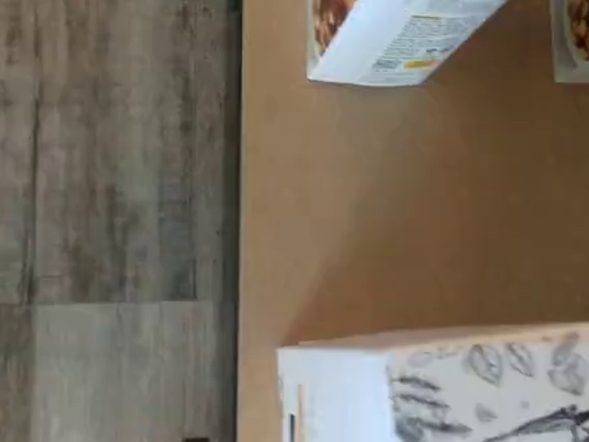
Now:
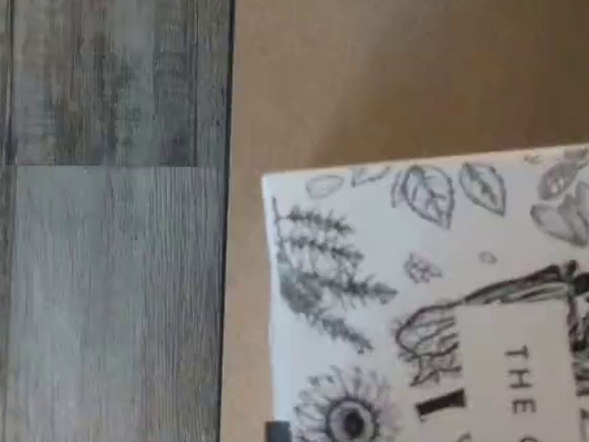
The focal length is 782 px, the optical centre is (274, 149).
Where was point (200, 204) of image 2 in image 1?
[199, 334]
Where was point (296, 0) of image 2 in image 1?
[291, 167]
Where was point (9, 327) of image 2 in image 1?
out of view
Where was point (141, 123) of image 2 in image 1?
[147, 263]
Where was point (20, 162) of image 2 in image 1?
[39, 301]
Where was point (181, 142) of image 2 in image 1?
[182, 279]
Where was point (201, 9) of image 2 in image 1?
[198, 163]
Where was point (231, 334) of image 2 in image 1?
out of view
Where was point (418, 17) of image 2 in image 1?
[389, 180]
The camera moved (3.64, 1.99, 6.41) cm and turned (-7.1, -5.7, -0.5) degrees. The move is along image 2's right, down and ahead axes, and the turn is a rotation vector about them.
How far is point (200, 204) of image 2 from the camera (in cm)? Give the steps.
Match in image 1: (199, 334)
Lens distortion: small
Corrected for the turn = (199, 334) rotated by (7.1, 5.7, 0.5) degrees = (277, 233)
Shift in x = 277 - 200 = 77 px
Pixels from centre = 277 - 274 = 3 px
Depth = (focal length * move right - pixels from centre * move ahead) / shift = (782 * 3.64 - 3 * 6.41) / 77 = (2846.48 - 19.23) / 77 = 2827.25 / 77 = 36.7 cm
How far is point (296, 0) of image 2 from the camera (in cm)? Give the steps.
Match in image 1: (291, 167)
Lens distortion: small
Corrected for the turn = (291, 167) rotated by (7.1, 5.7, 0.5) degrees = (370, 70)
Shift in x = 370 - 296 = 74 px
Pixels from centre = 370 - 274 = 96 px
Depth = (focal length * move right - pixels from centre * move ahead) / shift = (782 * 3.64 - 96 * 6.41) / 74 = (2846.48 - 615.36) / 74 = 2231.12 / 74 = 30.2 cm
